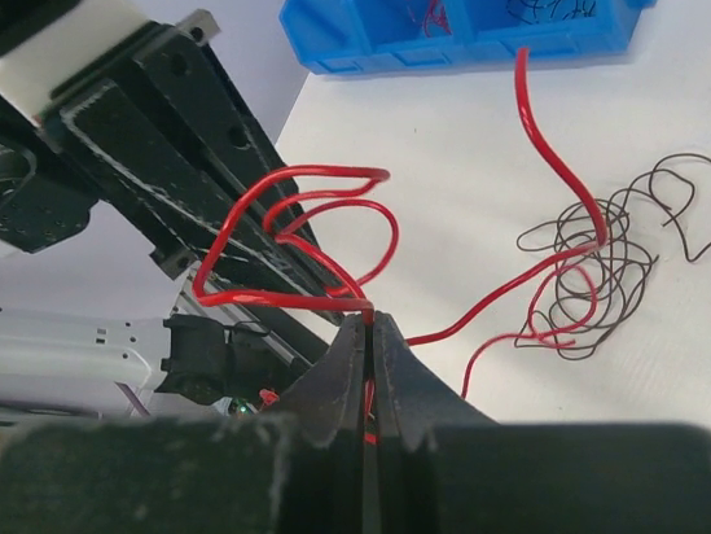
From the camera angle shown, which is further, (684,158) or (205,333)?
(205,333)

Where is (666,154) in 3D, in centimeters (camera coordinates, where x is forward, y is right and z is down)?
(38.8, 24.7, -8.9)

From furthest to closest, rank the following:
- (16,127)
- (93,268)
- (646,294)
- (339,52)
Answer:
(93,268), (339,52), (646,294), (16,127)

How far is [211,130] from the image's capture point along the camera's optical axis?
7.60 inches

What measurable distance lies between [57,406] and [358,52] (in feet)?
2.32

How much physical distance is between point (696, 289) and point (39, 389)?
87.0 cm

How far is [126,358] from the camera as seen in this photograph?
0.50 m

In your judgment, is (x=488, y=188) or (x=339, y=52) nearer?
(x=488, y=188)

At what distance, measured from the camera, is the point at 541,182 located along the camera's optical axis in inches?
18.04

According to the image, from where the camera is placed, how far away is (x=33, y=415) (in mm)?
779

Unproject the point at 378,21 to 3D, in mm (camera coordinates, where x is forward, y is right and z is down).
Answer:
(606, 29, -298)

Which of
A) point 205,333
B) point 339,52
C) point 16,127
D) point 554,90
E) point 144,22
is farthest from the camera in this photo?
point 339,52

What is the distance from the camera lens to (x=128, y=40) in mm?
184

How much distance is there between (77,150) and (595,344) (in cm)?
35.7

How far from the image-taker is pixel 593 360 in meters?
0.38

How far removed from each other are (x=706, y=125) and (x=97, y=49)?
41.1cm

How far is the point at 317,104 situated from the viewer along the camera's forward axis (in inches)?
30.50

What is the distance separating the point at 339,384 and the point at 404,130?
559 mm

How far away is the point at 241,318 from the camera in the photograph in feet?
2.39

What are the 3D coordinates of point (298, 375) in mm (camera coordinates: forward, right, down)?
(612, -68, 130)

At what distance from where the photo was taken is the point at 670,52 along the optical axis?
41.1 centimetres

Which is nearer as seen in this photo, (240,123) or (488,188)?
(240,123)

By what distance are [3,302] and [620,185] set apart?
0.80 metres
